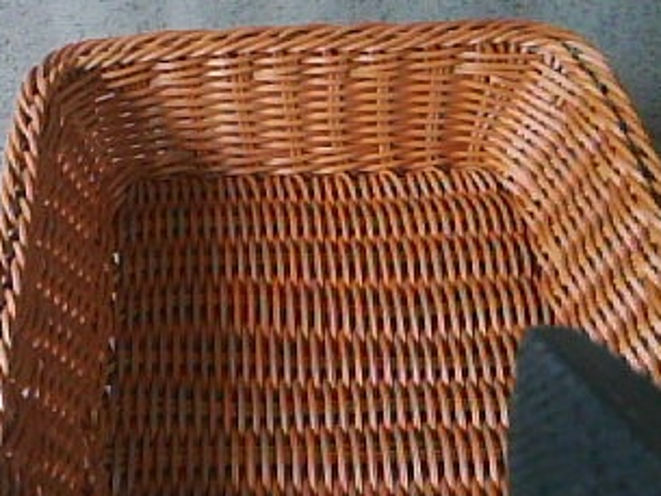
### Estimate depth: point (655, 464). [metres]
It's about 0.087 m away.

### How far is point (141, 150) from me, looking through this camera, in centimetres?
Depth: 46.3 cm.

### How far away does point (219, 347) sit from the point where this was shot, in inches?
Point (219, 347) sits about 16.1 in away.

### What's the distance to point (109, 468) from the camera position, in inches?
14.7 in, roughly.

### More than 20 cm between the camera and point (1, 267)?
yes

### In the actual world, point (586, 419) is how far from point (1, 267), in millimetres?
Best guess: 296 mm.

